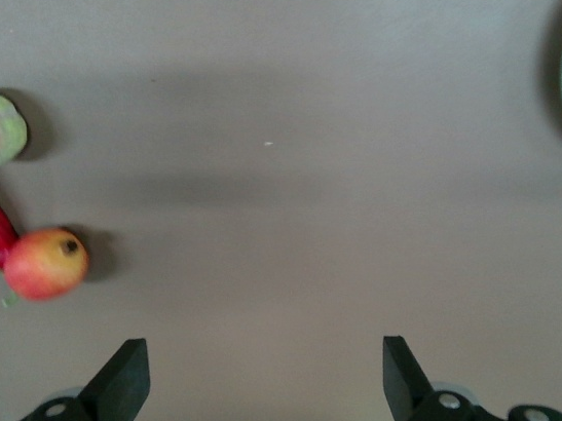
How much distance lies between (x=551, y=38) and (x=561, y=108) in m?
0.068

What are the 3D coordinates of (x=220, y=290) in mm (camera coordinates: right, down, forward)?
(-73, 96, 484)

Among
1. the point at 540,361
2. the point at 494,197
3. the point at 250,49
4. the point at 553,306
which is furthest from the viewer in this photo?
the point at 540,361

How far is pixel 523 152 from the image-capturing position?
0.394m

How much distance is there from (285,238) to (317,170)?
88mm

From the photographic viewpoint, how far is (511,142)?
0.391 meters

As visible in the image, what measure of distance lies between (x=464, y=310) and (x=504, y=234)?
0.345 ft

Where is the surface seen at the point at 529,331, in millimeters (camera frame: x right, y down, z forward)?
(302, 147, 474)

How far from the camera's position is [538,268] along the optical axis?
442mm

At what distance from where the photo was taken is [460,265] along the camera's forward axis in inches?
17.63

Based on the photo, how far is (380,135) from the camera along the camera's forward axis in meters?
0.399

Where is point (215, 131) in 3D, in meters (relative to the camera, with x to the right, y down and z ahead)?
(-0.068, -0.081, 0.411)

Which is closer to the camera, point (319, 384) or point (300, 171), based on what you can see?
point (300, 171)

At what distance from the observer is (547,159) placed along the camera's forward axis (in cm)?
39.5

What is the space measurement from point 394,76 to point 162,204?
279mm

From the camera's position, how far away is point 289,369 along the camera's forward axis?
523 mm

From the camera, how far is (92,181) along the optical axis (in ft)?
1.452

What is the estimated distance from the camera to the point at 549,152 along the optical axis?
1.285ft

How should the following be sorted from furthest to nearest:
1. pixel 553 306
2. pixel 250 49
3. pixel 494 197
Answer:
pixel 553 306 → pixel 494 197 → pixel 250 49

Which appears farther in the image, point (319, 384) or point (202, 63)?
point (319, 384)

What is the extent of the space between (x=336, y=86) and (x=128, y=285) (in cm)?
33.9

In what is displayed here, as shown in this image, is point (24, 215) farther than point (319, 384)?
No

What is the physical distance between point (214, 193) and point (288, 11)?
0.651 feet
